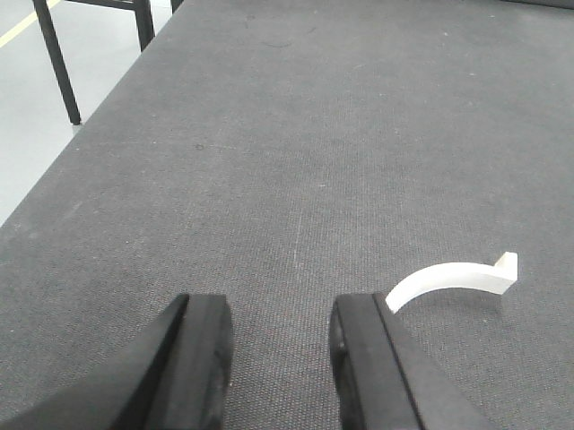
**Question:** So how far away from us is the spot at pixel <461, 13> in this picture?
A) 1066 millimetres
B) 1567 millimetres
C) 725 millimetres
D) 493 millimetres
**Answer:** C

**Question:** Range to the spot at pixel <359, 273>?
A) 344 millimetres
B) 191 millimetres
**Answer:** A

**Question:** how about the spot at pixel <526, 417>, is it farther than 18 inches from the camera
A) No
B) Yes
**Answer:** A

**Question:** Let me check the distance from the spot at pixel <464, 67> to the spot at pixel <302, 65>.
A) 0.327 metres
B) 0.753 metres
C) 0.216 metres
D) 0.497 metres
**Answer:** C

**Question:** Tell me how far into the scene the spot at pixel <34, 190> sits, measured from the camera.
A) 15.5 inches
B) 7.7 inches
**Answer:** A

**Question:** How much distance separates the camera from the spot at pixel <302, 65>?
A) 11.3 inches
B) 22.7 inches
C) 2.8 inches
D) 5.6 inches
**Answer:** B

